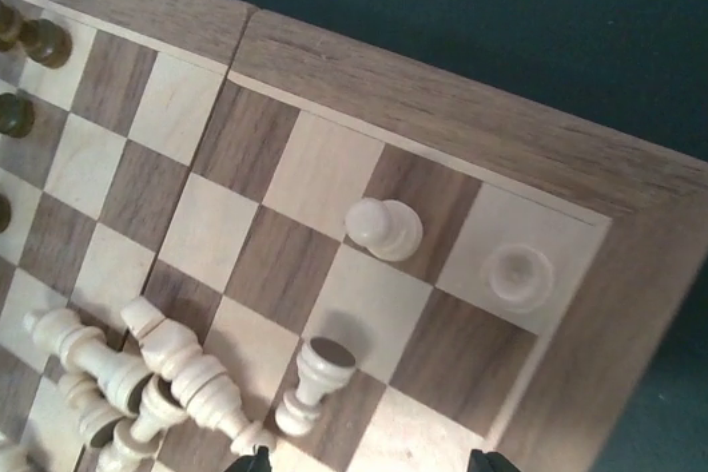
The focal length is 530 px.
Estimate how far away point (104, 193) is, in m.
0.181
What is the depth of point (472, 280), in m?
0.139
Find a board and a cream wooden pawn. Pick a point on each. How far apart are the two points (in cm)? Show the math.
Board: pixel (189, 177), depth ≈ 16.8 cm
Cream wooden pawn: pixel (58, 332), depth ≈ 17.0 cm
Difference across the image ≈ 6.6 cm
Depth difference = 17.0 - 16.8 = 0.2 cm
Distance = sqrt(difference across the image^2 + depth difference^2) = sqrt(6.6^2 + 0.2^2) = 6.6 cm
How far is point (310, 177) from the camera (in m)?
0.154
